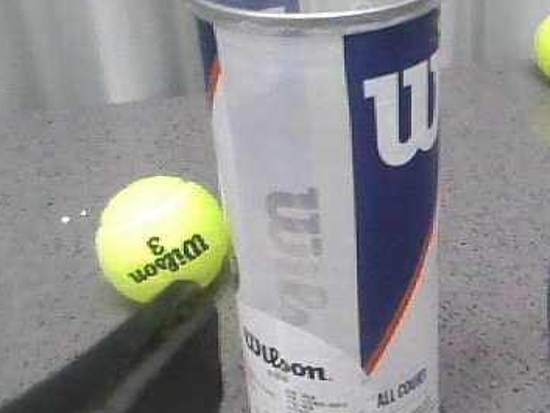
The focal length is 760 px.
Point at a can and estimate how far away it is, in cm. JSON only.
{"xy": [318, 36], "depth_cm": 19.9}
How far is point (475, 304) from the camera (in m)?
0.416
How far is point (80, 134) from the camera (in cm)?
61.0
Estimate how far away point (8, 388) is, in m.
0.369
